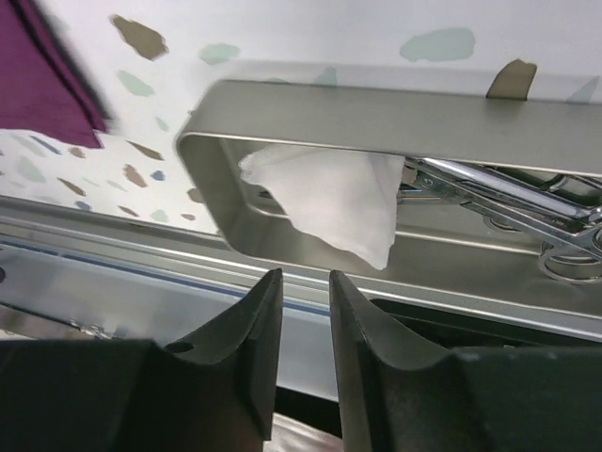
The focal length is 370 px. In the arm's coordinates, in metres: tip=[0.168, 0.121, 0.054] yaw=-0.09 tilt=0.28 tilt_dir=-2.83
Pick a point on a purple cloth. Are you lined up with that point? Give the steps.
Purple cloth: pixel (44, 99)
Where the gripper would land: (321, 220)
Offset right in the image ≈ -0.135 m
Offset up in the image ≈ 0.028 m
Image right, in the arm's axes = (cos(yaw), sin(yaw)) = (cos(-0.09), sin(-0.09)) = (0.996, -0.090)
Image up, in the arm's axes = (-sin(yaw), cos(yaw)) = (0.090, 0.996)
Move = offset right × image right + offset up × image up = -0.135 × (0.996, -0.090) + 0.028 × (0.090, 0.996) = (-0.132, 0.040) m
Target = tip + move = (0.168, 0.121) + (-0.132, 0.040) = (0.036, 0.161) m
Length of the move = √((-0.132)² + 0.040²) = 0.138 m
Lined up (within 0.02 m)? 0.138 ≥ 0.02, so no
